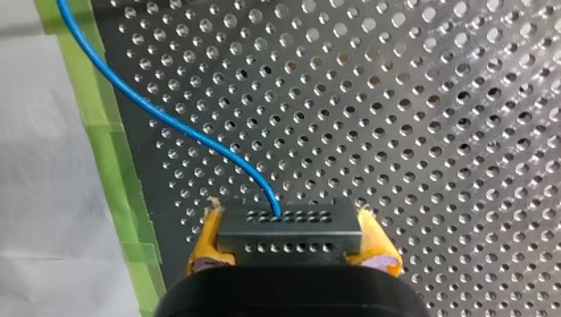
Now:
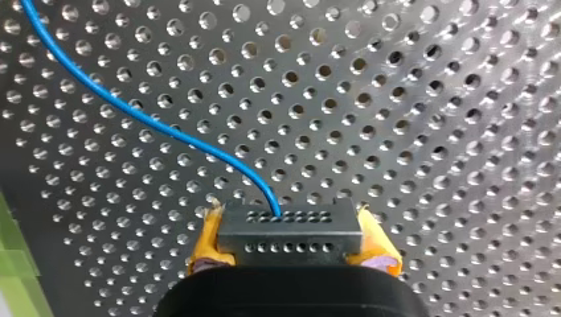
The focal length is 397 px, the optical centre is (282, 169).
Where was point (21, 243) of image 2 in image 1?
[153, 238]
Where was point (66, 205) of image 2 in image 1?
[192, 212]
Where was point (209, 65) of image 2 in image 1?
[316, 119]
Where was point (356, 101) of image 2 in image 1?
[428, 151]
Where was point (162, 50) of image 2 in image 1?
[281, 107]
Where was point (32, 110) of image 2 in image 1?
[177, 142]
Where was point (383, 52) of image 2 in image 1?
[453, 117]
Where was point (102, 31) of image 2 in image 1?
[239, 91]
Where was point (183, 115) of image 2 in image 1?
[290, 153]
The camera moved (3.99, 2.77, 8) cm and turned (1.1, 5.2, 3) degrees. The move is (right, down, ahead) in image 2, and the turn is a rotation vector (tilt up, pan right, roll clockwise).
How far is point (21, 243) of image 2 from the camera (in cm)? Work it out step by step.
In image 1: (153, 238)
Lens distortion: small
Corrected for the turn = (153, 238) rotated by (-1.1, -5.2, -3) degrees = (115, 256)
Shift in x = 115 - 21 = 94 px
Pixels from centre = 115 - 282 = -167 px
Depth = (focal length · move right - pixels from centre · move ahead) / shift = (397 · 3.99 - (-167) · 8) / 94 = (1584.03 - (-1336)) / 94 = 2920.03 / 94 = 31.1 cm
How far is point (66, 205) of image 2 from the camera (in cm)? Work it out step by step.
In image 1: (192, 212)
Lens distortion: small
Corrected for the turn = (192, 212) rotated by (-1.1, -5.2, -3) degrees = (156, 227)
Shift in x = 156 - 66 = 90 px
Pixels from centre = 156 - 282 = -126 px
Depth = (focal length · move right - pixels from centre · move ahead) / shift = (397 · 3.99 - (-126) · 8) / 90 = (1584.03 - (-1008)) / 90 = 2592.03 / 90 = 28.8 cm
